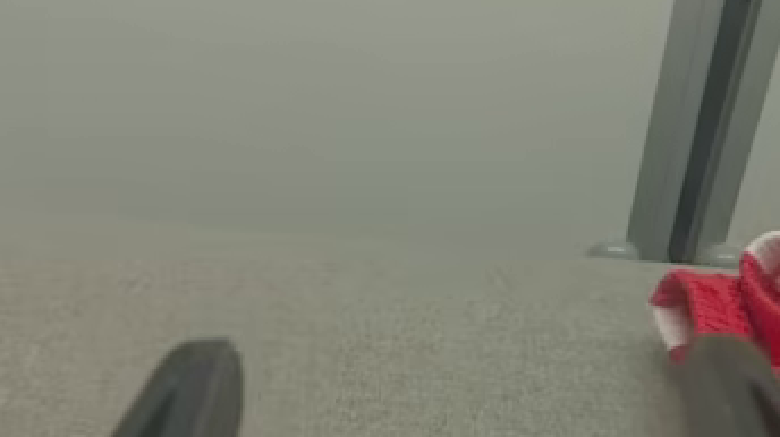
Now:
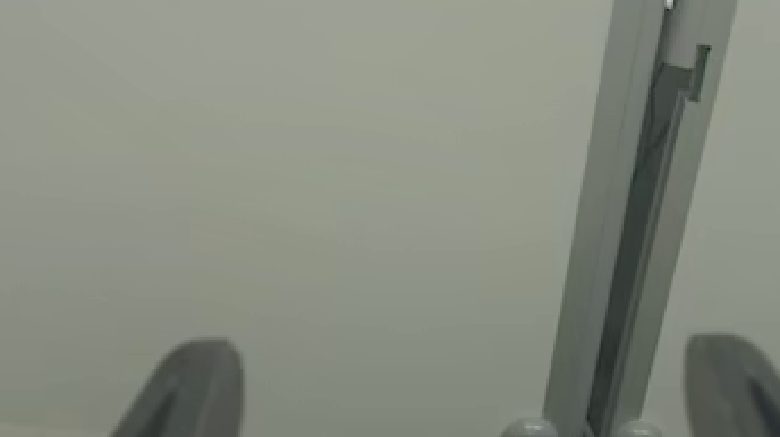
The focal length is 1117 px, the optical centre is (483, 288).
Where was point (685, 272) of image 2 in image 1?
[777, 96]
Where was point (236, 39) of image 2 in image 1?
out of view
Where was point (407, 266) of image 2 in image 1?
[492, 86]
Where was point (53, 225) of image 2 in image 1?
[138, 43]
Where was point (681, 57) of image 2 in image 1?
out of view
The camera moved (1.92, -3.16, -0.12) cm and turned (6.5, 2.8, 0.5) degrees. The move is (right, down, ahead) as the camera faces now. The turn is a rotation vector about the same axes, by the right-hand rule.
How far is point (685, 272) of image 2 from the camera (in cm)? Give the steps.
Same point in image 1: (777, 96)
Lens distortion: small
Corrected for the turn = (777, 96) rotated by (-6.5, -2.8, -0.5) degrees = (715, 224)
Parallax in y = 224 - 272 = -48 px
Pixels from centre = 224 - 288 = -64 px
Depth = (focal length · move down - pixels from centre · move ahead) / parallax = (1117 · (-3.16) - (-64) · (-0.12)) / (-48) = (-3529.72 - 7.68) / (-48) = -3537.4 / (-48) = 73.7 cm
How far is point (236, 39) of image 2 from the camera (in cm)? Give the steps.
Same point in image 1: out of view, so can't triangulate
Estimated depth ≈ 65.1 cm
